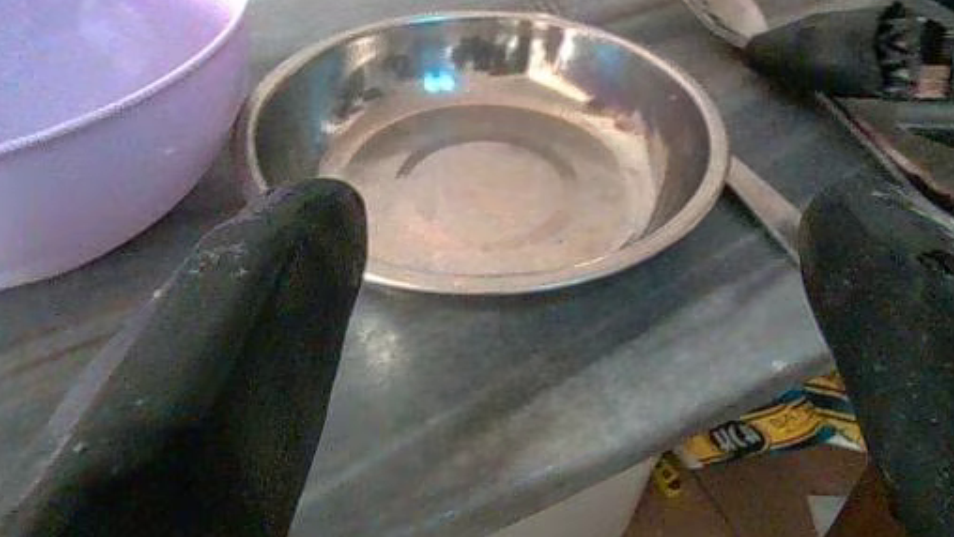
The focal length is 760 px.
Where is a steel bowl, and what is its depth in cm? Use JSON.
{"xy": [526, 153], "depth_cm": 25.8}
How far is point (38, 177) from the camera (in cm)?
15.3
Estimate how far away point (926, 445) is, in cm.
7.2
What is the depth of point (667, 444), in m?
0.186
